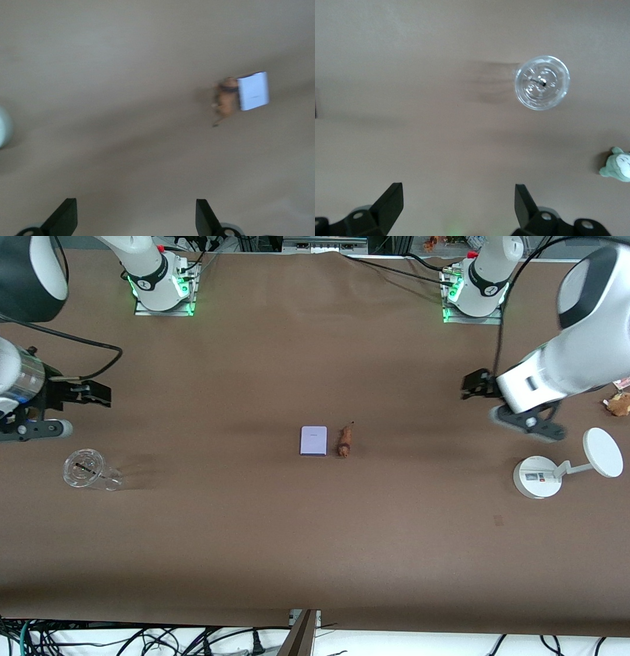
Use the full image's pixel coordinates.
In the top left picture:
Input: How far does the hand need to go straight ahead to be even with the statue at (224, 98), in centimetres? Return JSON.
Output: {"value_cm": 33.7}
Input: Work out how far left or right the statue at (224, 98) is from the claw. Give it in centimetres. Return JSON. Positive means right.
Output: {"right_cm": 19.2}
